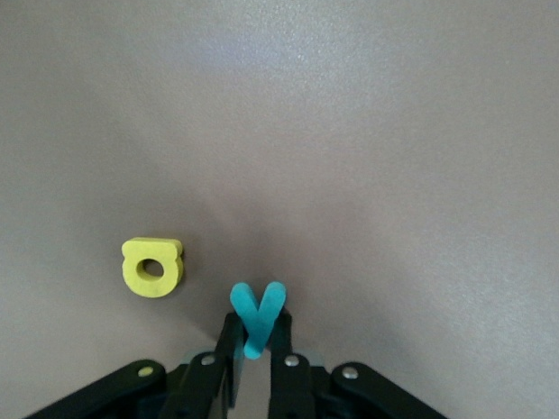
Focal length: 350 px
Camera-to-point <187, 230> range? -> Around 15.4 centimeters
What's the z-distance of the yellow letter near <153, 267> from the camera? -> Around 15.6 centimeters
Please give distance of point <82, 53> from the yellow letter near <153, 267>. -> Around 9.5 centimeters
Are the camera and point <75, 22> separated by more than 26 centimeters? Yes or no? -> No
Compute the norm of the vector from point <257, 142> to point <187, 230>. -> Around 4.9 centimeters
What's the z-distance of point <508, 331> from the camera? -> Around 15.5 centimeters
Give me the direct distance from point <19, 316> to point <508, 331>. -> Around 22.6 centimeters
